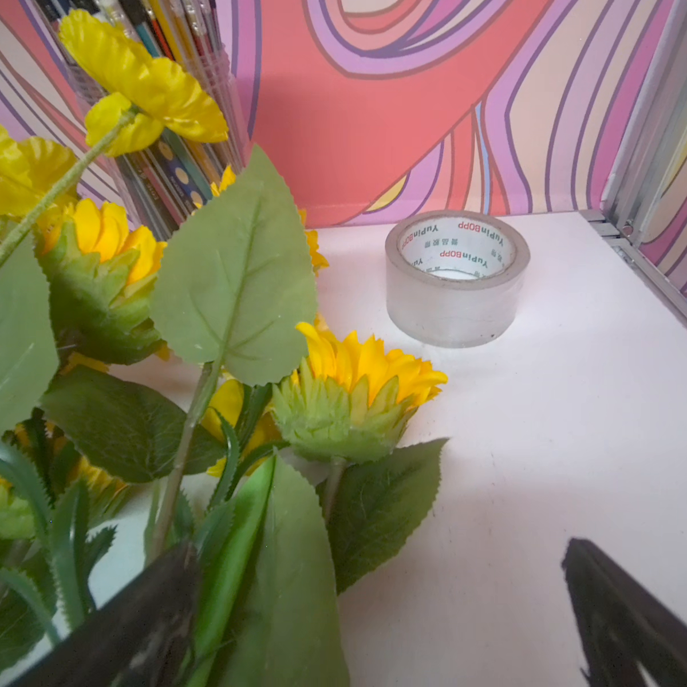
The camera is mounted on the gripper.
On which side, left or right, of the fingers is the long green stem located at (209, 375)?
left
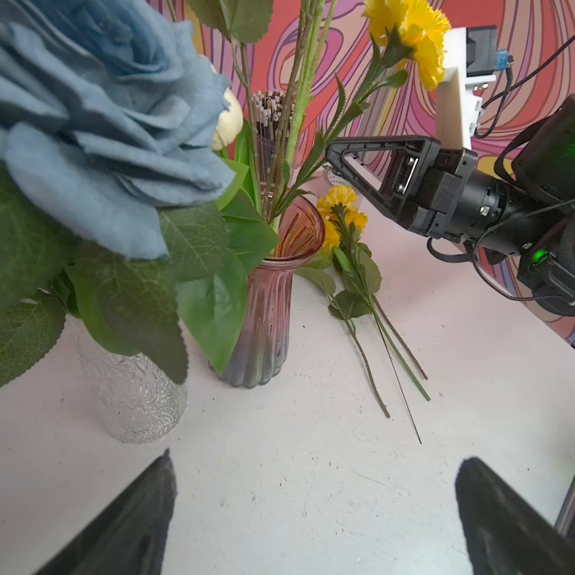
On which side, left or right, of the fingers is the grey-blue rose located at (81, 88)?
left
